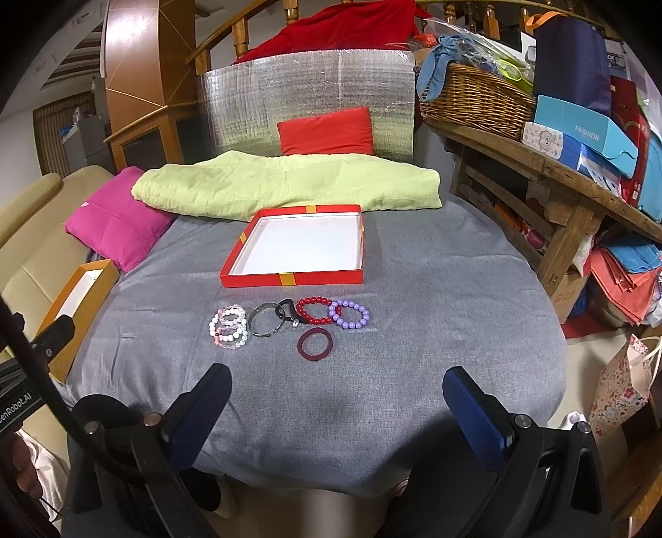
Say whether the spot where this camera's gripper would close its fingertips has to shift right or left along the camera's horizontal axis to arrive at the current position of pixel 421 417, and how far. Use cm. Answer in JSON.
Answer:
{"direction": "right", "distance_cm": 10.6}

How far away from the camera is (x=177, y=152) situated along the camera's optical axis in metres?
0.840

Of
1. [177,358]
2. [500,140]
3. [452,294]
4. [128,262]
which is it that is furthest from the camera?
[128,262]

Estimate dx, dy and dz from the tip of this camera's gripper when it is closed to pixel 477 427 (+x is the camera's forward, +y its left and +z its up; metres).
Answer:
(-0.056, -0.051, -0.013)

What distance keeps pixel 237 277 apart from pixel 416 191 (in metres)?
0.484

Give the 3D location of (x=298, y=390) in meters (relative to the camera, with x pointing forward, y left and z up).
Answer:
(0.304, 0.047, -0.125)

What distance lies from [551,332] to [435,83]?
2.444ft

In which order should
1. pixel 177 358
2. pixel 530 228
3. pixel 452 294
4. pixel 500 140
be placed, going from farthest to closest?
1. pixel 530 228
2. pixel 500 140
3. pixel 452 294
4. pixel 177 358

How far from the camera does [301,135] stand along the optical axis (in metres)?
0.953

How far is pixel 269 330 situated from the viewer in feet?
1.217

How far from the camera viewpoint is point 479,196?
3.244ft

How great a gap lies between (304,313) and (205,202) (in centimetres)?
44.6

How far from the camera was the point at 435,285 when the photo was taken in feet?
1.399

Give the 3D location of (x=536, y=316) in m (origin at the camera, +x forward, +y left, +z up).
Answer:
(0.361, -0.370, -0.046)

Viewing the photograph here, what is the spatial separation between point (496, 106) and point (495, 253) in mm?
497

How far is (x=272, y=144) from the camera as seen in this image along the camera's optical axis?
1.036 meters

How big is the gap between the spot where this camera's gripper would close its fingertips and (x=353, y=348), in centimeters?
21.8

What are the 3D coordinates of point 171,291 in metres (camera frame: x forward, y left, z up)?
(0.455, 0.346, 0.001)

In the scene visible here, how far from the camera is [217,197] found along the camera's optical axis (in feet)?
1.919

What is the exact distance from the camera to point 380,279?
17.45 inches

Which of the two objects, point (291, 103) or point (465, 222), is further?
point (291, 103)

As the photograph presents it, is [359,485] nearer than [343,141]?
Yes

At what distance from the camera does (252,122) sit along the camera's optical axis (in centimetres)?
95.2

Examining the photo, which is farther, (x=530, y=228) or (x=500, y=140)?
(x=530, y=228)

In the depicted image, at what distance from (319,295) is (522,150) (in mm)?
528

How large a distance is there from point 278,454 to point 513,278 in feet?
1.706

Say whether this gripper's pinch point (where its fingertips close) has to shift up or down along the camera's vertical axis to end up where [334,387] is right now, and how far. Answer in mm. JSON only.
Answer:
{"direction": "down", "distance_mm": 85}
